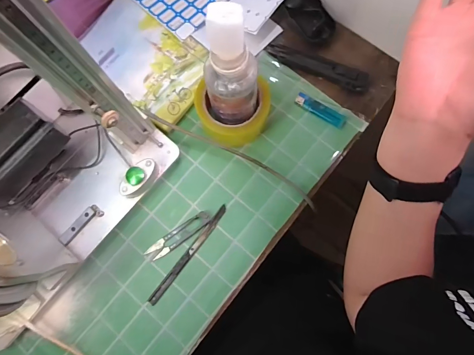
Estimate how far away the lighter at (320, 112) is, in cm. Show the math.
Opposite edges: (296, 96), (344, 124)
Real size ≈ 8.3 cm
Size in the image = sqrt((344 - 296)^2 + (124 - 96)^2) = 56 px
Focal length ≈ 300 px
Depth = focal length * real size / size in the image = 300 * 8.3 / 56 = 44.5 cm
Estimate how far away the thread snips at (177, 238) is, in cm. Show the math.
Opposite edges: (147, 258), (210, 213)
Real size ≈ 10.8 cm
Size in the image = sqrt((210 - 147)^2 + (258 - 213)^2) = 77 px
Depth = focal length * real size / size in the image = 300 * 10.8 / 77 = 42.1 cm
